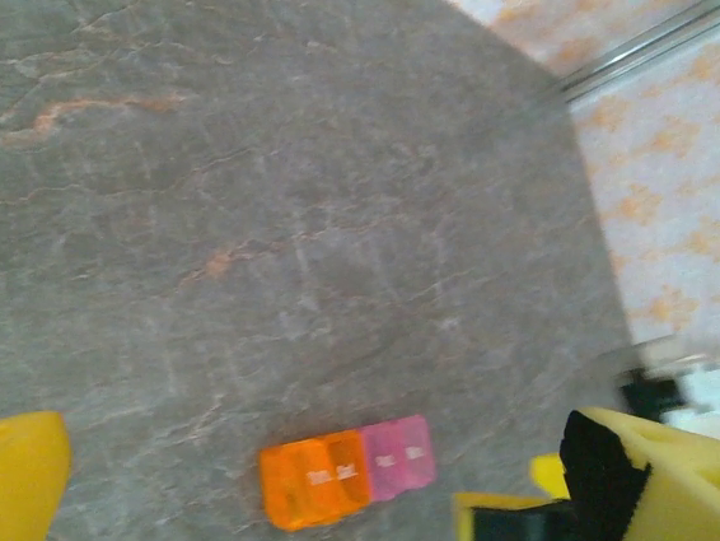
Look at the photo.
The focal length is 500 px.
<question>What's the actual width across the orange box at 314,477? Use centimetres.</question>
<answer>about 4.1 centimetres</answer>
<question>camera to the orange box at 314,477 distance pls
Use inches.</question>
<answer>about 10.0 inches</answer>
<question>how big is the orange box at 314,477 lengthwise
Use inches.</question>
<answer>about 2.3 inches</answer>
